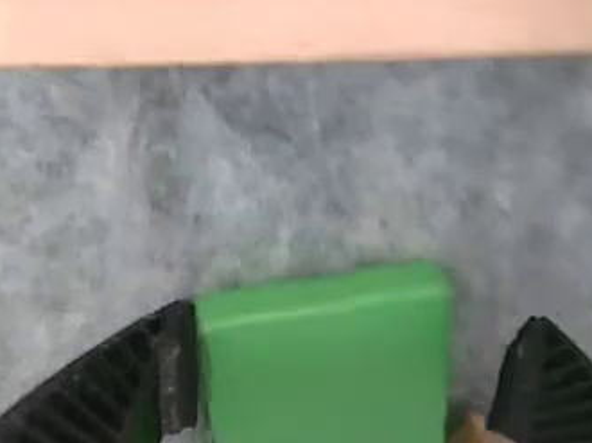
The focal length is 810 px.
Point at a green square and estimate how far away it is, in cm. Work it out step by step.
Position in the image: (323, 381)
Edge pixels: (206, 407), (448, 367)
Size in pixels = sqrt((448 - 206)**2 + (407 - 367)**2) = 245 px
Actual size ~ 3.6 cm
Distance from the camera = focal length * actual size / size in pixels = 810 * 3.6 / 245 = 11.9 cm
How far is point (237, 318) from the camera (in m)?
0.112
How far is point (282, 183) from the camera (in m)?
0.113
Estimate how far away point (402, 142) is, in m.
0.112
